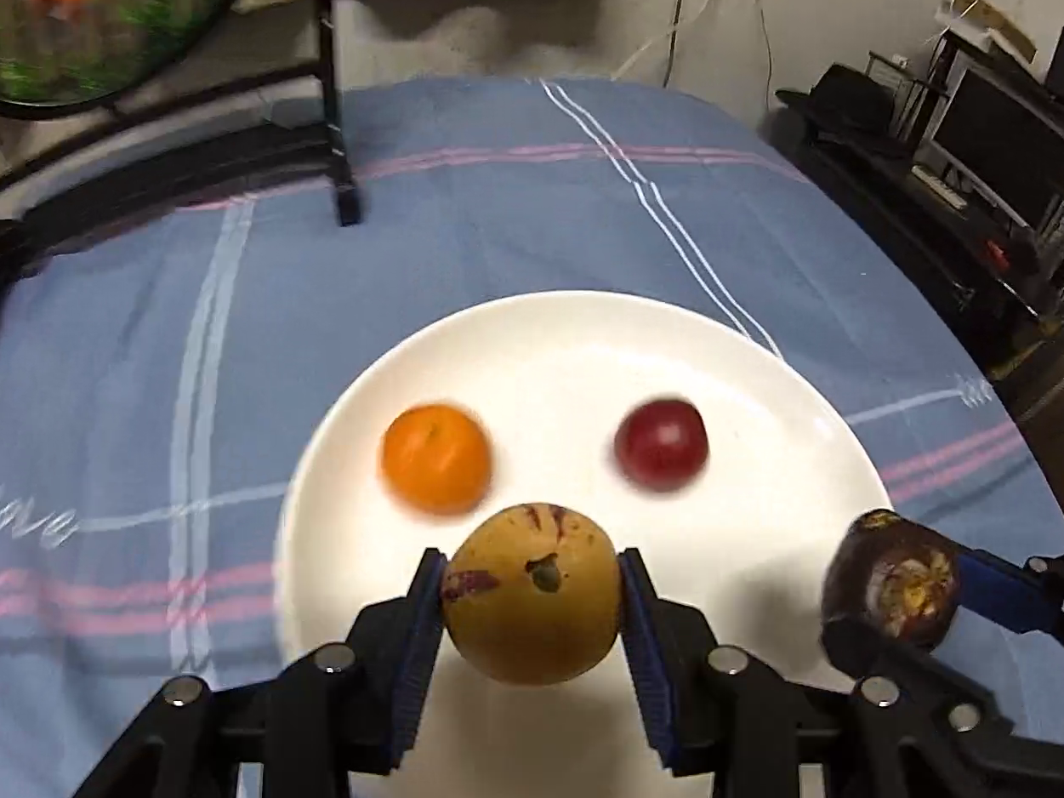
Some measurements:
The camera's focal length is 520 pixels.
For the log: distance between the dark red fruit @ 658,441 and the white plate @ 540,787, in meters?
Roughly 0.140m
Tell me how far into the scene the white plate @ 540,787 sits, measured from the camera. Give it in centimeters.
Roughly 15.1cm
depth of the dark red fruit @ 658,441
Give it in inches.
Roughly 8.1in
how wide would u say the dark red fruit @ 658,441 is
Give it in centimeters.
Roughly 3.9cm
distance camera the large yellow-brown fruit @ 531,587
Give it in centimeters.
Roughly 10.3cm
